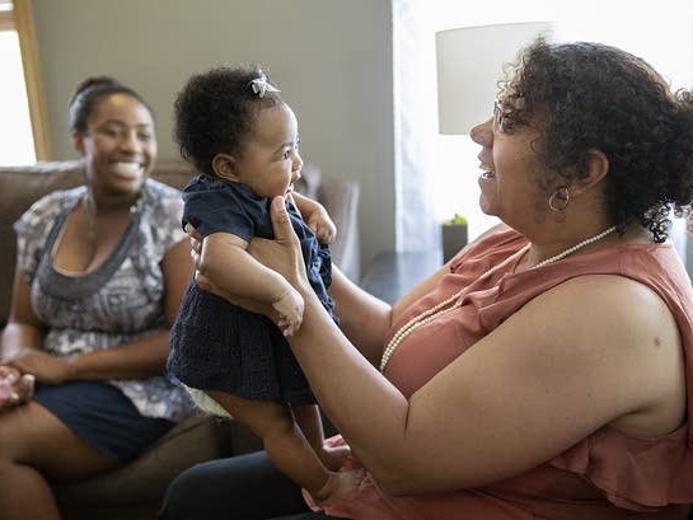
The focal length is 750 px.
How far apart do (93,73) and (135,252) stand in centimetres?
132

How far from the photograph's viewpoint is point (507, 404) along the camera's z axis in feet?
3.13

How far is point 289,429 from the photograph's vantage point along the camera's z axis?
3.92ft

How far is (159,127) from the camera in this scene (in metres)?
2.88

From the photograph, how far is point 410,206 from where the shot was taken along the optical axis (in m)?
2.67

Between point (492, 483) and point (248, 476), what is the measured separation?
0.50 m

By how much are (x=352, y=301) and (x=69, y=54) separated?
2043 mm

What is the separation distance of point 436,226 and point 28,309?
1366mm

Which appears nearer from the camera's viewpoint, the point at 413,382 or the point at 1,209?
the point at 413,382

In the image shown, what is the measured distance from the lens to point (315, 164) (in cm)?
282

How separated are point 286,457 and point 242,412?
10 centimetres

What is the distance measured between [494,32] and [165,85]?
1.39 meters

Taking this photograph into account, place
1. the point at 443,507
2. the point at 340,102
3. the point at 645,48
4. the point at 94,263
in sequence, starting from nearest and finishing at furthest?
the point at 443,507 → the point at 94,263 → the point at 645,48 → the point at 340,102

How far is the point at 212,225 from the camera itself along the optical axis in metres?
1.07

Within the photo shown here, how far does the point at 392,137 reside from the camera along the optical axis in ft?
8.97

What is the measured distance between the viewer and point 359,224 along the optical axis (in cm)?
286

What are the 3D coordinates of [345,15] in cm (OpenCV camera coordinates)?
(0, -87, 268)

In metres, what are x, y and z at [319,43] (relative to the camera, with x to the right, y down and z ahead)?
(-0.10, -0.78, 2.72)

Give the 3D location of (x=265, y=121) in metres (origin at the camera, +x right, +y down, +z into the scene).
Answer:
(-0.12, -0.20, 1.11)

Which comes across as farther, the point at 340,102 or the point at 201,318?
the point at 340,102

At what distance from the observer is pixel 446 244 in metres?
2.39

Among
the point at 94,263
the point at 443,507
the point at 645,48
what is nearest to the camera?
the point at 443,507

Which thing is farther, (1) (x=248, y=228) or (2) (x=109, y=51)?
(2) (x=109, y=51)
